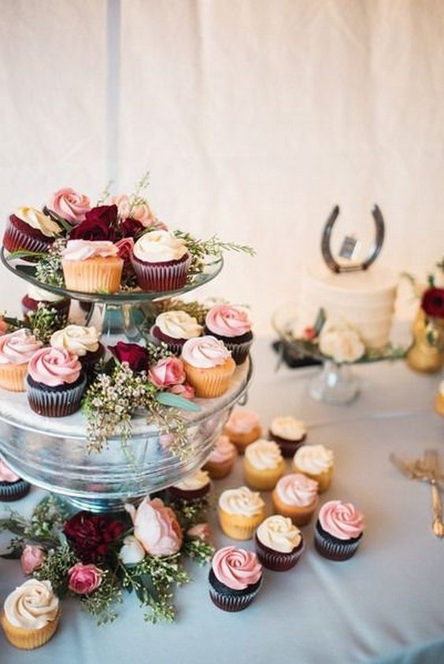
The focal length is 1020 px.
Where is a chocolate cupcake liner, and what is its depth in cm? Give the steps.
Pixel: (55, 399)
Edge pixels: (28, 400), (81, 397)
Size in the image = sqrt((81 - 28)^2 + (400 - 397)^2) = 53 px
True size ≈ 5.8 cm
Distance from the camera = focal length * true size / size in the image = 1020 * 5.8 / 53 = 111.6 cm
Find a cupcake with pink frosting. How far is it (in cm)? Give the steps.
Pixel: (55, 382)
Edge pixels: (53, 348), (57, 416)
Size in the image = sqrt((57 - 53)^2 + (416 - 348)^2) = 68 px
True size ≈ 7.6 cm
Distance from the camera = focal length * true size / size in the image = 1020 * 7.6 / 68 = 114.0 cm
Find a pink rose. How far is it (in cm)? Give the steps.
Pixel: (156, 527)
Edge pixels: (140, 503), (173, 552)
Size in the image = sqrt((173 - 140)^2 + (552 - 503)^2) = 59 px
True size ≈ 7.2 cm
Distance from the camera = focal length * true size / size in the image = 1020 * 7.2 / 59 = 124.5 cm
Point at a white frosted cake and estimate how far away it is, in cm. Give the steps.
Pixel: (351, 300)
Edge pixels: (301, 287), (393, 311)
Size in the image = sqrt((393 - 301)^2 + (311 - 287)^2) = 95 px
True size ≈ 15.0 cm
Distance from the camera = focal length * true size / size in the image = 1020 * 15.0 / 95 = 161.1 cm
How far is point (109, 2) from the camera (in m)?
1.483
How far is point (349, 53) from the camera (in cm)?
167.2
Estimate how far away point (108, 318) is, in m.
1.246
